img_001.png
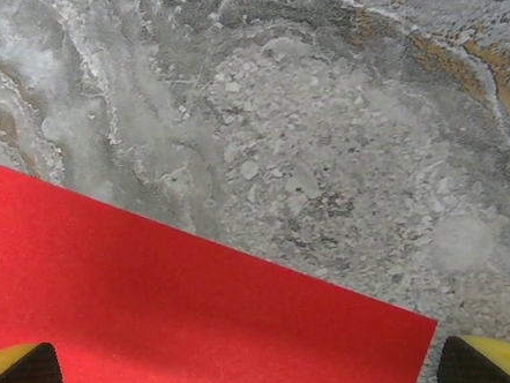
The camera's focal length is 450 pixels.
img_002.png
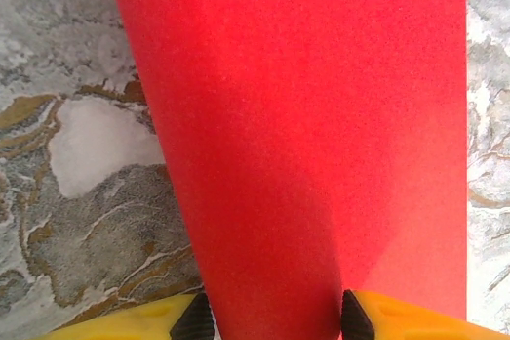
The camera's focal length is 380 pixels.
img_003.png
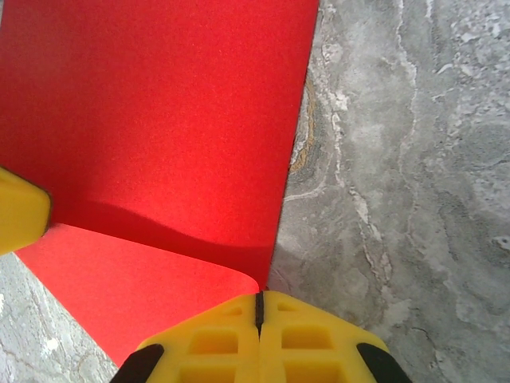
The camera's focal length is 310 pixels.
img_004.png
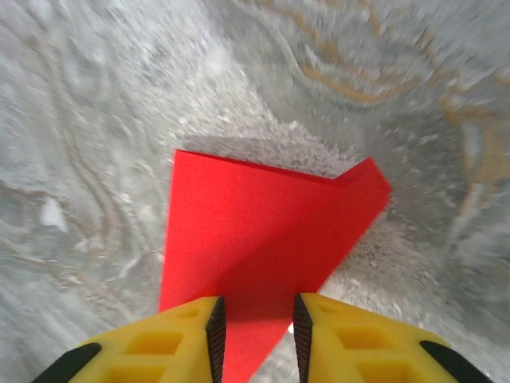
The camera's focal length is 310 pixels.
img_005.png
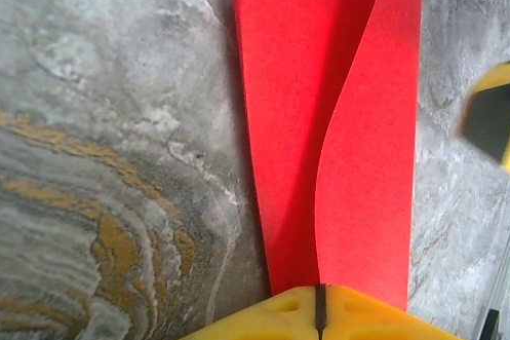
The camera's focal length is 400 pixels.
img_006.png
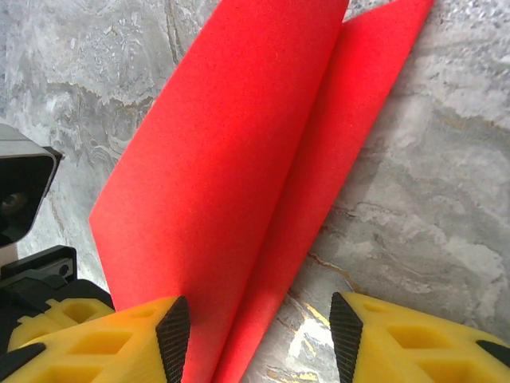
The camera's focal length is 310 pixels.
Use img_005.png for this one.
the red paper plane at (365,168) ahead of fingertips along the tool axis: 3 centimetres.
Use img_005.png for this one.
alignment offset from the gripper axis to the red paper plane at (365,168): Right by 1 centimetre / up by 2 centimetres.
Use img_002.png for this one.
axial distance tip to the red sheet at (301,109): 1 centimetre.
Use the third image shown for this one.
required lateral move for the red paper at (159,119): Left.
